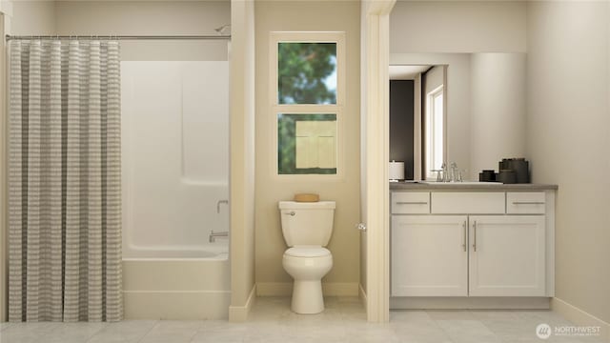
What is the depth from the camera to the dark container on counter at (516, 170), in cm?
381.6
